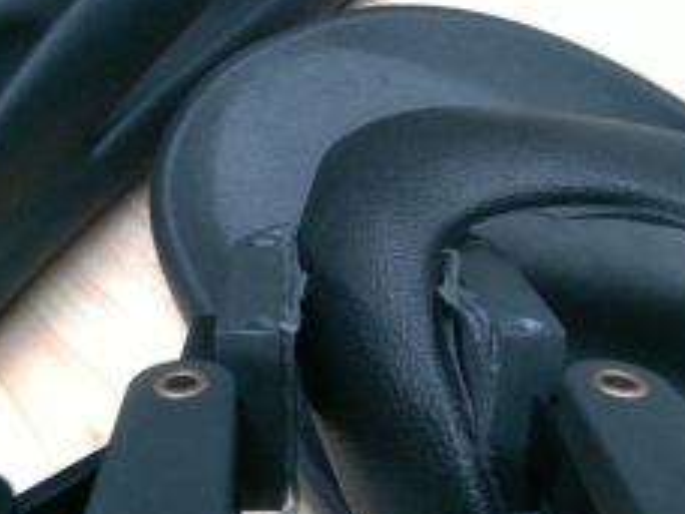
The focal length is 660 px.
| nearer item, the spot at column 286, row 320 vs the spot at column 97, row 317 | the spot at column 286, row 320 |
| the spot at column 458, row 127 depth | 100 millimetres |
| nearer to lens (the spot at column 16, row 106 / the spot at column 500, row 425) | the spot at column 500, row 425 |
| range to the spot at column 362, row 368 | 86 millimetres |
